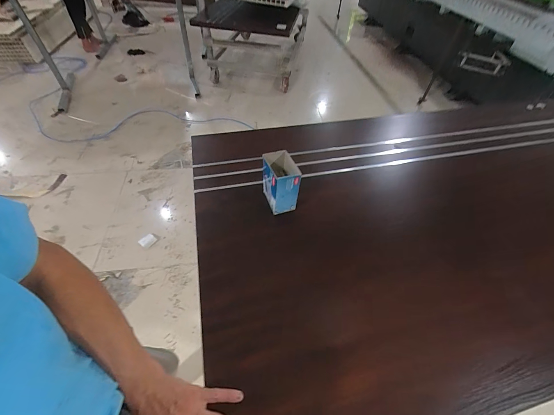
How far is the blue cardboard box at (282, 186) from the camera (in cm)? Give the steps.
Opposite edges: (282, 150), (282, 213)
Physical size ≈ 15.2 cm
Apparent size = 213 - 150 = 63 px
Focal length ≈ 250 px
Distance = focal length · physical size / apparent size = 250 · 15.2 / 63 = 60.3 cm
